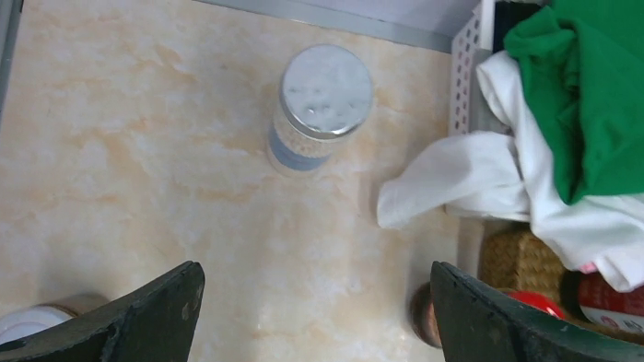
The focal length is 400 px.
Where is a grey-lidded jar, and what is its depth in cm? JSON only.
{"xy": [326, 87], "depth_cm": 24.2}
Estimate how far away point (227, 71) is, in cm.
38.3
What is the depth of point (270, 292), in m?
0.374
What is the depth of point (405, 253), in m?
0.401
